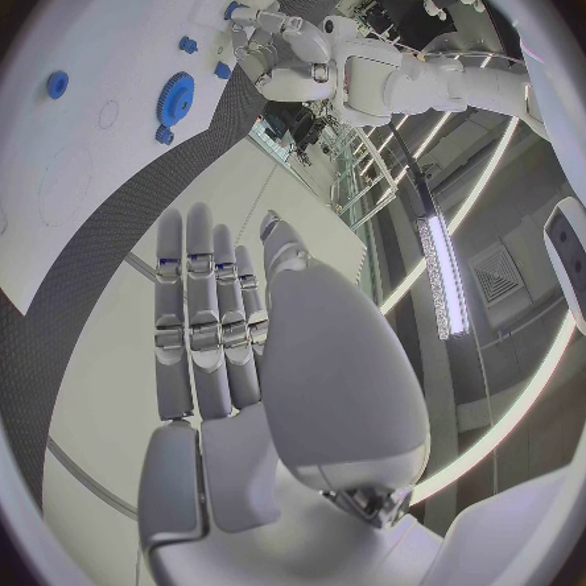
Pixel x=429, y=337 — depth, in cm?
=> Looks like 186.7 centimeters.
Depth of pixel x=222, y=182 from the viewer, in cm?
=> Roughly 116.3 centimeters from the viewpoint.
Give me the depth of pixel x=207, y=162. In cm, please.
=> Somewhere near 43.9 centimeters.
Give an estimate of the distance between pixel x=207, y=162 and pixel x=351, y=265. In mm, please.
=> Best guess: 1322 millimeters.
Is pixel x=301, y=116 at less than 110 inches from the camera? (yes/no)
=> Yes.
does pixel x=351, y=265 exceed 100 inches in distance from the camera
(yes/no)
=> No.
